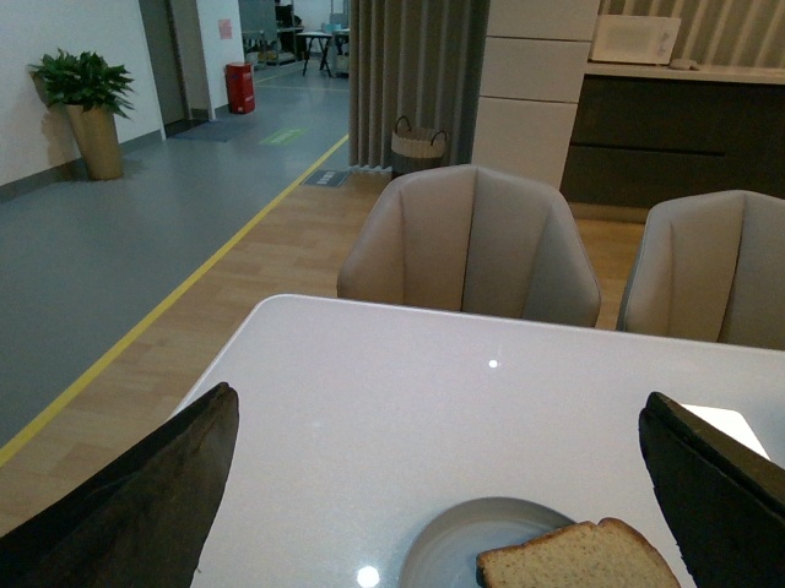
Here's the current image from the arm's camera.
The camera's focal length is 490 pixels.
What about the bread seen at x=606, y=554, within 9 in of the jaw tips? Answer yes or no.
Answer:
No.
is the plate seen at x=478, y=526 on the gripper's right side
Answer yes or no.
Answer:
Yes.
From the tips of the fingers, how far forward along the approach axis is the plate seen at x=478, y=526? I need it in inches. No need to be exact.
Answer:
8
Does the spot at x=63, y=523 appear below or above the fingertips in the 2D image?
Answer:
Below.
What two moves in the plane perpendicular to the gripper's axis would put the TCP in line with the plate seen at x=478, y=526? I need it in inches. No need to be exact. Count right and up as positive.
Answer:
(3, -13)
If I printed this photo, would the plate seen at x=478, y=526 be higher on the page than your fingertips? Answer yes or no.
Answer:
No.
